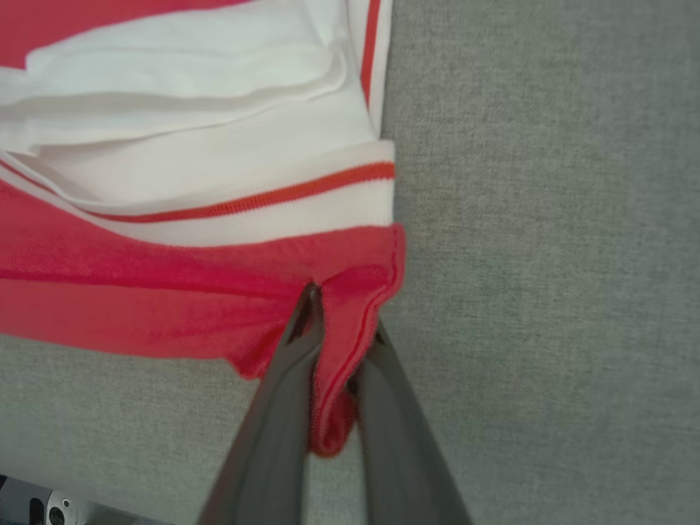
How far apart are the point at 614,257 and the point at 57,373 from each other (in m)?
0.21

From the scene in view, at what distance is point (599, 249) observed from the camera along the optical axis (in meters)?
0.12

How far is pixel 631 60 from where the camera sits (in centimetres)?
11.8

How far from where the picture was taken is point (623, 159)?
11.9 cm

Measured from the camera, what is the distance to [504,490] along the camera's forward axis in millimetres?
127

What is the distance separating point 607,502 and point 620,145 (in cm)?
11.9

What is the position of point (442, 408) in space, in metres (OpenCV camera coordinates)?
(0.032, 0.050, 0.126)

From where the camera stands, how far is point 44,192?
118 mm

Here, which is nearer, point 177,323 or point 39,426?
point 177,323

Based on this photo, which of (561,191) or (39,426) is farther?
(39,426)

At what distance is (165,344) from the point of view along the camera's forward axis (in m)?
0.12

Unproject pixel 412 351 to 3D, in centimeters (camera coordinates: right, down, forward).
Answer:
(2.1, 3.1, 12.5)

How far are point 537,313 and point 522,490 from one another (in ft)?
0.20

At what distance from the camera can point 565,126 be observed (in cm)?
11.9

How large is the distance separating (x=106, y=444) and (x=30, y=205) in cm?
10.1

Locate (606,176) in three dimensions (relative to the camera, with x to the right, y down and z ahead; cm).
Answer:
(8.1, -2.7, 11.9)

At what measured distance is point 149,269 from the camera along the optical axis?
12.0 cm

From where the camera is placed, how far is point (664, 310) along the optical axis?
12.0 cm

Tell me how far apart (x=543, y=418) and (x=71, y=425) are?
0.18 metres

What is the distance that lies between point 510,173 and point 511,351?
0.191 feet
